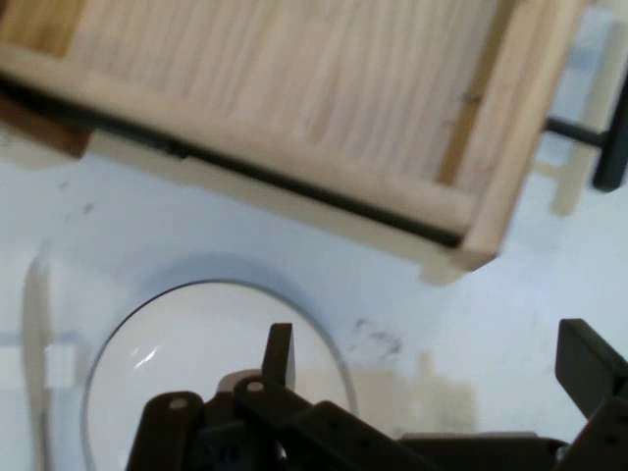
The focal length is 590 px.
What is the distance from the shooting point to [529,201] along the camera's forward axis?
402mm

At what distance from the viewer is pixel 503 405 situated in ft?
1.257

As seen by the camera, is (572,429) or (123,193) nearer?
(572,429)

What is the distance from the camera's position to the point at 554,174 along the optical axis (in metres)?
0.401

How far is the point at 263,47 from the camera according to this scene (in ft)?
1.374

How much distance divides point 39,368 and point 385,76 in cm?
31.5

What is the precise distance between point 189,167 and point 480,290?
22.6cm

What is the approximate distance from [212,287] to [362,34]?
0.203 meters

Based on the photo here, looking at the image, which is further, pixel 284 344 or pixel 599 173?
pixel 599 173

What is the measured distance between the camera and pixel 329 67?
412 mm

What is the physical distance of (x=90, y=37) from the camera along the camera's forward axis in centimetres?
43.6

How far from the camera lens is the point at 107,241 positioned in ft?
1.444

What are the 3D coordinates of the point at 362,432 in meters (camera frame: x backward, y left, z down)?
(-0.106, -0.008, 0.035)

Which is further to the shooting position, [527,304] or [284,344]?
[527,304]

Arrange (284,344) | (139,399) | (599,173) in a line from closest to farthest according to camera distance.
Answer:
(284,344) → (599,173) → (139,399)

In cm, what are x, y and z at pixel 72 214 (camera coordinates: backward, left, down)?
(-44.8, 18.2, -1.5)

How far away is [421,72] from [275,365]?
313mm

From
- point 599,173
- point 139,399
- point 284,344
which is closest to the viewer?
point 284,344

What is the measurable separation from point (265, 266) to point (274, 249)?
1.3 cm

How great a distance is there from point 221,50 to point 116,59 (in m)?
0.078

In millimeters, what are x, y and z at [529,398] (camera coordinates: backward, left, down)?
(-382, -137, 105)

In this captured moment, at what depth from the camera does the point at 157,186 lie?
44.3cm

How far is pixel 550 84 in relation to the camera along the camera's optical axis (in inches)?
11.70
